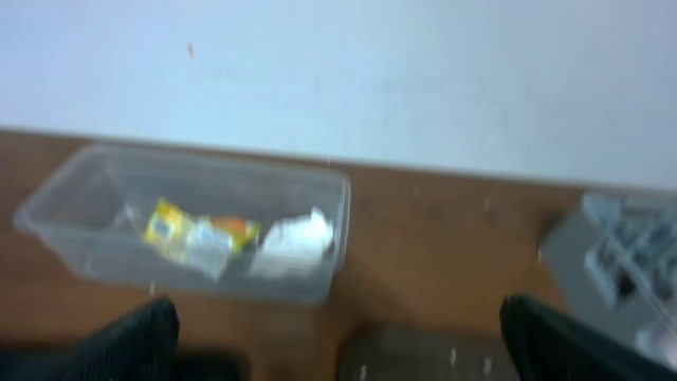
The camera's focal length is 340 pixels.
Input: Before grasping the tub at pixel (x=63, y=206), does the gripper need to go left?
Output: yes
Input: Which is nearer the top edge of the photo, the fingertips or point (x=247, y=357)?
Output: The fingertips are closer to the top edge than point (x=247, y=357).
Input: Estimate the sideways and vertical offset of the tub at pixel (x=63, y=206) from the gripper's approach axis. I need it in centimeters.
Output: Shift 29.6 centimeters to the left and 10.3 centimeters down.
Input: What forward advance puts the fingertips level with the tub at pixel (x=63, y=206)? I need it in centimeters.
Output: That'd be 24.8 centimeters.
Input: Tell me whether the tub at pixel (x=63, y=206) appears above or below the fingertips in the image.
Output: In the image, the tub at pixel (x=63, y=206) is above the fingertips.
